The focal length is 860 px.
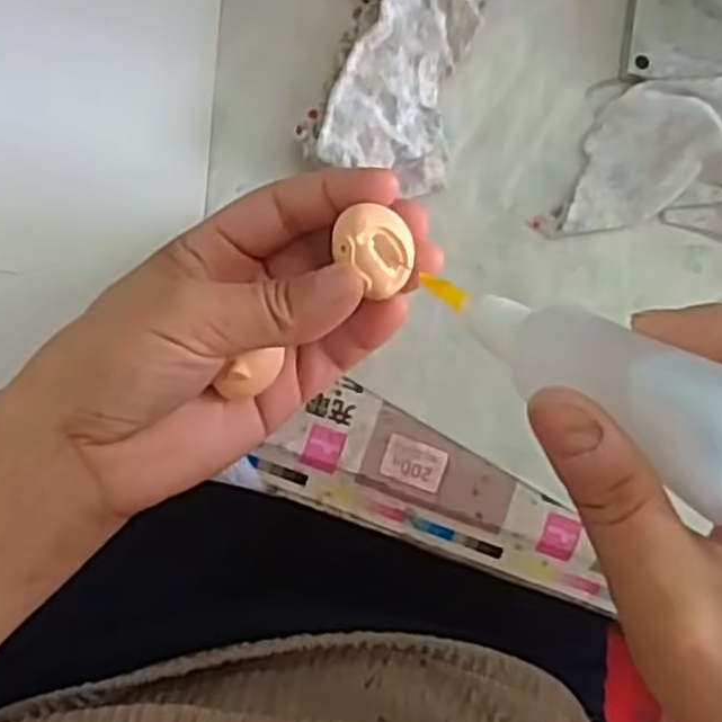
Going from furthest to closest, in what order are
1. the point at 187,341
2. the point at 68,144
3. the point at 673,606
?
the point at 68,144
the point at 187,341
the point at 673,606

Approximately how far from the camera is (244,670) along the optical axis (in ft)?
1.254

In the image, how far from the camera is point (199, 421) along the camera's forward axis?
28.2 centimetres

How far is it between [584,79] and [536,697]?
267 millimetres

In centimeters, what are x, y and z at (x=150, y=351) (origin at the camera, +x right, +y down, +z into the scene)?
(-6.3, -0.3, 25.5)

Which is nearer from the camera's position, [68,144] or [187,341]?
[187,341]

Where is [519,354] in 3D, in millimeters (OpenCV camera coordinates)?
(42, -3, 234)

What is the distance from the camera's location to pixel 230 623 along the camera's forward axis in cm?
46.3

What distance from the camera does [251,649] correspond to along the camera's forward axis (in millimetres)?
378

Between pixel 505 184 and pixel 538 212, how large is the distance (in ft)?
0.057

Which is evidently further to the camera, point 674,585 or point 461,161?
point 461,161

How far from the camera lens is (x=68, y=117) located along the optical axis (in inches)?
12.83

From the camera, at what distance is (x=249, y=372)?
280 millimetres

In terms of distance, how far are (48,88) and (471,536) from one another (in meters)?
0.241

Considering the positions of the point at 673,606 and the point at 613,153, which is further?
the point at 613,153

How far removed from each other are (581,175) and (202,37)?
16.1 cm

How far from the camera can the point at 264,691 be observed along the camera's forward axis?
37.3 centimetres

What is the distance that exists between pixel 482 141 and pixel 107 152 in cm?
15.0

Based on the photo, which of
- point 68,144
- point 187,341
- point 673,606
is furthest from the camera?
point 68,144

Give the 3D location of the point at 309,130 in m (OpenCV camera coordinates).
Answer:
(-0.020, -0.089, 0.322)

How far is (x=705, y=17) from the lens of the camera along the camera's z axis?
343 mm

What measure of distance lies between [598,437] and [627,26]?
21.3cm

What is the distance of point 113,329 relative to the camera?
10.18 inches
